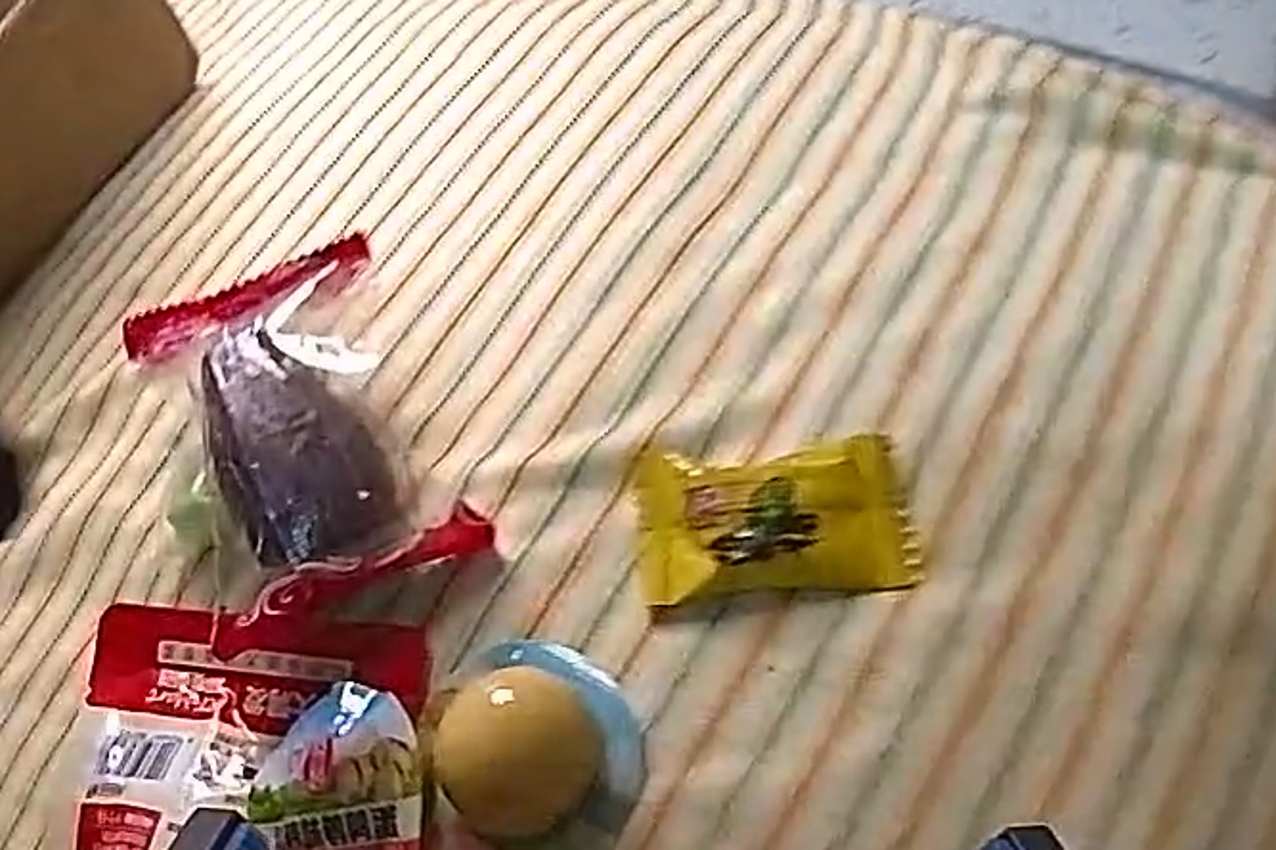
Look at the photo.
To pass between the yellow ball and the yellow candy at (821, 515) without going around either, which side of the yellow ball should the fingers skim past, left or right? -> Right.
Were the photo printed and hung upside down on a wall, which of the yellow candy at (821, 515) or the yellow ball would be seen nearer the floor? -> The yellow candy.
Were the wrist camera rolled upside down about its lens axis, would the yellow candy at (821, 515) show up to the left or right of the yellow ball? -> Left.
